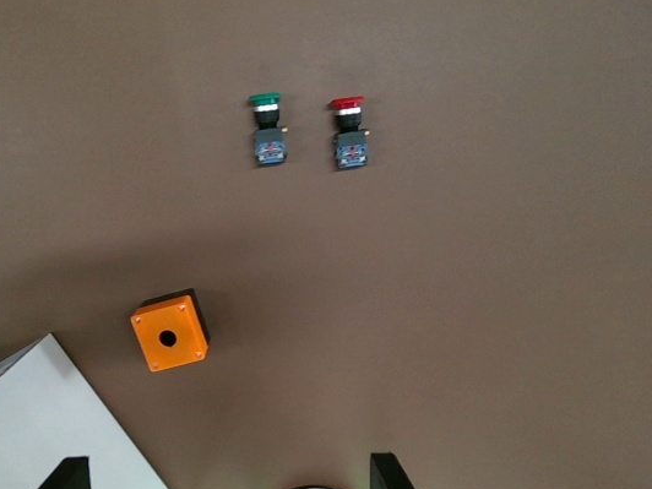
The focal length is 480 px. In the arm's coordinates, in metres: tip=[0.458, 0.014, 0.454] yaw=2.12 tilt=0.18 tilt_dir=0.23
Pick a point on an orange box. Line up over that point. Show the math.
Orange box: pixel (168, 325)
Spot straight below the gripper: (271, 233)
Error right in the picture ≈ -0.124 m
Error up in the picture ≈ -0.103 m
Picture right, in the arm's axes = (cos(yaw), sin(yaw)) = (cos(2.12), sin(2.12)) = (-0.522, 0.853)
Picture up, in the arm's axes = (-sin(yaw), cos(yaw)) = (-0.853, -0.522)
Move = error right · picture right + error up · picture up = -0.124 · (-0.522, 0.853) + (-0.103) · (-0.853, -0.522) = (0.153, -0.052) m
Goal = tip + move = (0.458, 0.014) + (0.153, -0.052) = (0.611, -0.038) m
Distance to move = √(0.153² + (-0.052)²) = 0.162 m
Lined up before the move (within 0.02 m)? 0.162 ≥ 0.02, so no
